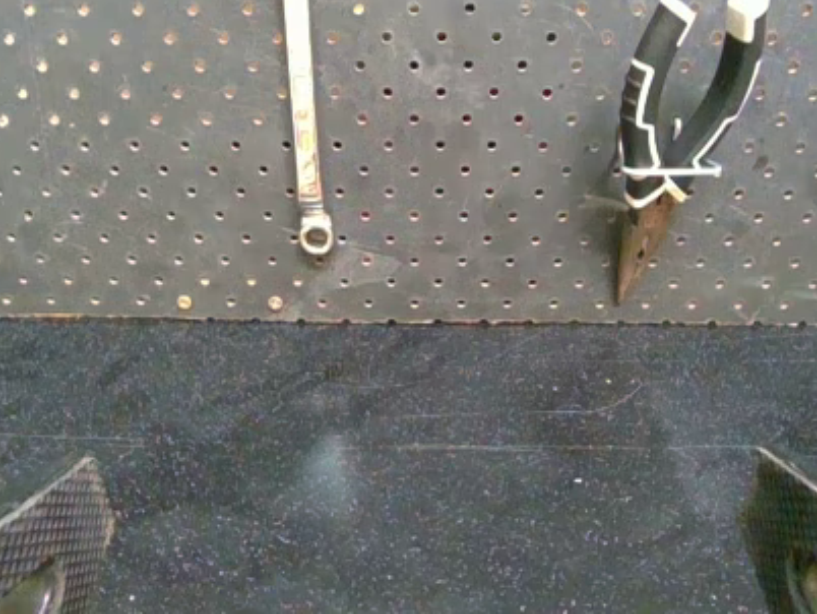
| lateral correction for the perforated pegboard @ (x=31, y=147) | left |
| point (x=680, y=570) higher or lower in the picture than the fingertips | lower |
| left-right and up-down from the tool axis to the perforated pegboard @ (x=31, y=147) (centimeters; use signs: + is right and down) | -21.3, 3.0 |
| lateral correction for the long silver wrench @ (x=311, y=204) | left |
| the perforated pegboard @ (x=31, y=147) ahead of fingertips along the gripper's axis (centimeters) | 24.5 |
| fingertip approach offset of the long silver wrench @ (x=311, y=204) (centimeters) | 24.6 |
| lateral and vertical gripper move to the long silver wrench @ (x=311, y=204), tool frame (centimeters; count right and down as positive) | -6.7, 5.9 |
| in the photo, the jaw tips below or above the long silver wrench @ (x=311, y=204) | below |
